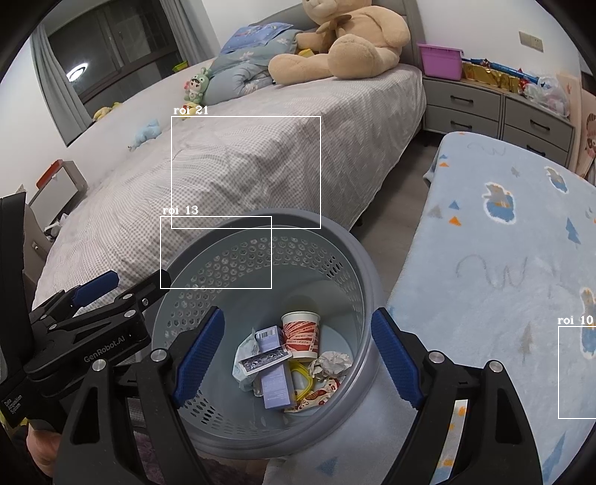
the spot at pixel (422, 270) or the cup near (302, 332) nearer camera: the spot at pixel (422, 270)
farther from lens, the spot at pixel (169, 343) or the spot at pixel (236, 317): the spot at pixel (236, 317)
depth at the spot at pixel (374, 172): 0.698 m
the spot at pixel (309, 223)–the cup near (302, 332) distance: 0.211 m
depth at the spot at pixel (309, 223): 0.245 m
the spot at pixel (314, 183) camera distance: 0.491 m
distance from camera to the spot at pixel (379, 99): 0.596 m
